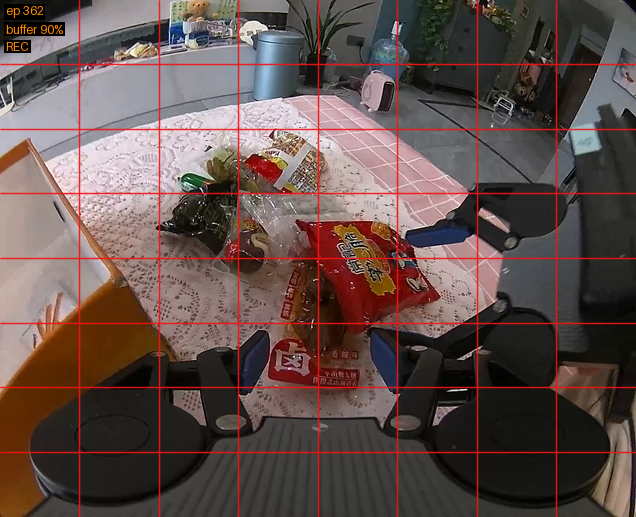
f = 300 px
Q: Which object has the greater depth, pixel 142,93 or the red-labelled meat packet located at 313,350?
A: Pixel 142,93.
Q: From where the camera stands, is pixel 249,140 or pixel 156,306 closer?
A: Pixel 156,306.
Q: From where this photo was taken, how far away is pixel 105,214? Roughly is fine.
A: Around 25 centimetres.
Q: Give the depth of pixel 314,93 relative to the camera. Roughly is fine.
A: Around 162 centimetres.
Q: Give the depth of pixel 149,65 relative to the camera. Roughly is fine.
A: Around 104 centimetres.
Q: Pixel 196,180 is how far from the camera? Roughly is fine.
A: Around 27 centimetres.
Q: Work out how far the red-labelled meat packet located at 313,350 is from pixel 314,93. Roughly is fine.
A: Around 181 centimetres.
